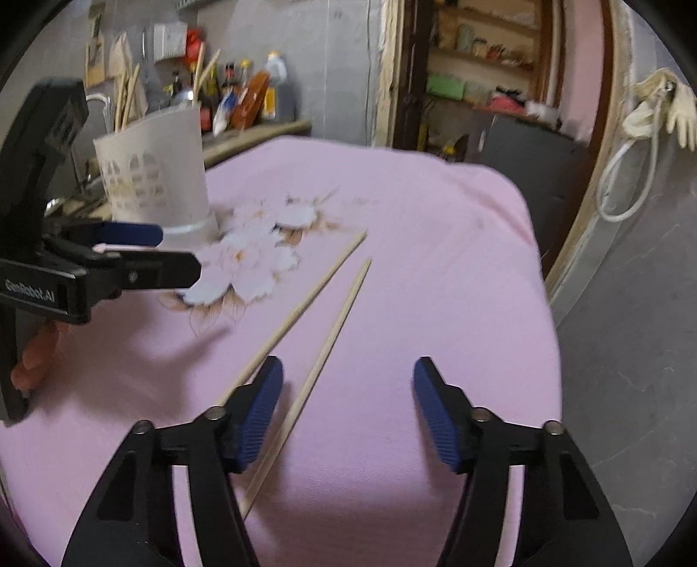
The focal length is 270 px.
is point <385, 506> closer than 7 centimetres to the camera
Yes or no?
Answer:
No
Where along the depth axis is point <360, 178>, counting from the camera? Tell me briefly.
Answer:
Maybe 33.3 centimetres.
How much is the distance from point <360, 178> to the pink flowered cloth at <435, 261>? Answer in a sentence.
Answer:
They're about 18.2 centimetres apart.
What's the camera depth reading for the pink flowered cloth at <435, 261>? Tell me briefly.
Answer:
21.2 centimetres from the camera.
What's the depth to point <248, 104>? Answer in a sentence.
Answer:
It's 61.1 centimetres away.
